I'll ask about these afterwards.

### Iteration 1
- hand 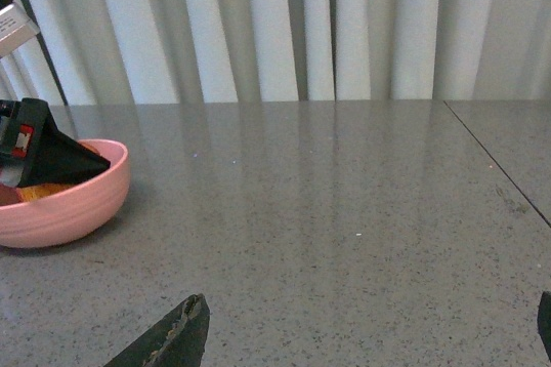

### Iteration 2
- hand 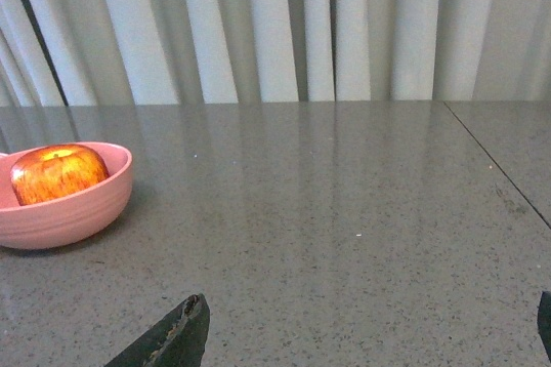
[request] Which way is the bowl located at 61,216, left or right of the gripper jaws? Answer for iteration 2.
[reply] It's left for the bowl located at 61,216.
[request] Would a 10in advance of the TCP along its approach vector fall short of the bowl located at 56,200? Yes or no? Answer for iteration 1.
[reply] No
